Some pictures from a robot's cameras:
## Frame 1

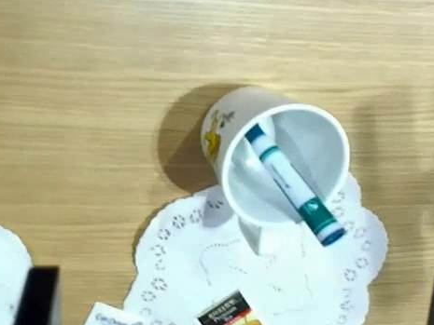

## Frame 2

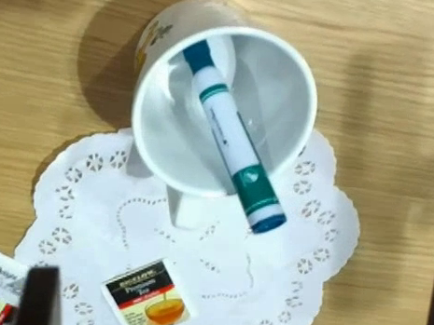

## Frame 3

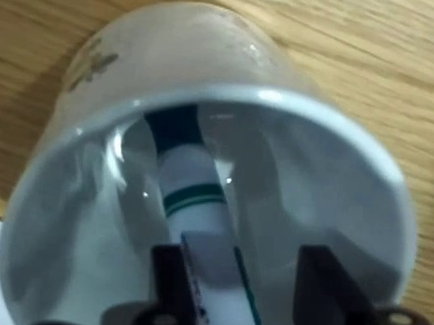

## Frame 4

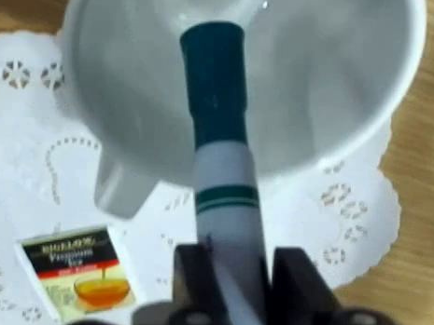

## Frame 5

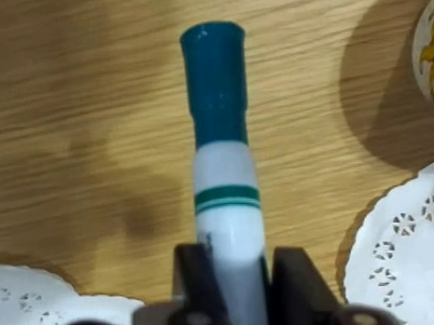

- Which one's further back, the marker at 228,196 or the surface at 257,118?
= surface at 257,118
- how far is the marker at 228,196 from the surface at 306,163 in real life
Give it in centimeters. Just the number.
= 17.7
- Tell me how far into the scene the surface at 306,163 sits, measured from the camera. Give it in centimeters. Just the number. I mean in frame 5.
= 35.2
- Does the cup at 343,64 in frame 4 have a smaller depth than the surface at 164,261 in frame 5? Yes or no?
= yes
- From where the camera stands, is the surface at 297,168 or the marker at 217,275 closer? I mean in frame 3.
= marker at 217,275
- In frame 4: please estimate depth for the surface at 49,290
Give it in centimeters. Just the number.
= 36.3
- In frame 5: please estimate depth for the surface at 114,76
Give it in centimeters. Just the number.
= 32.8
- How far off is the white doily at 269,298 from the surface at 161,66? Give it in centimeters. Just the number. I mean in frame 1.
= 24.6
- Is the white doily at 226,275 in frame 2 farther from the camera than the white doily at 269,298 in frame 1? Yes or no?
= no
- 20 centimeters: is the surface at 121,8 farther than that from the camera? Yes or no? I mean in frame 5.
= yes
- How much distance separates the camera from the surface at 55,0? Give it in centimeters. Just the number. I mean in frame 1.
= 49.1
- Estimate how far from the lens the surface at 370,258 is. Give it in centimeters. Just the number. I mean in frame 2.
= 53.9
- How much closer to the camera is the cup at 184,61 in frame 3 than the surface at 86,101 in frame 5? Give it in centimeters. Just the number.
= 18.0
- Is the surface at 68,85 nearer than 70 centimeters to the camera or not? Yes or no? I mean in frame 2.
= yes
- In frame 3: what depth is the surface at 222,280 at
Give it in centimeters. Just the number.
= 17.0
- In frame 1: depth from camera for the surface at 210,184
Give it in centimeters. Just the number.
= 58.2
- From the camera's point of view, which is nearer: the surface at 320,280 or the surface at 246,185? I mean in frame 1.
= surface at 246,185
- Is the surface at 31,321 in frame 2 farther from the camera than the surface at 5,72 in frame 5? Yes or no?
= no
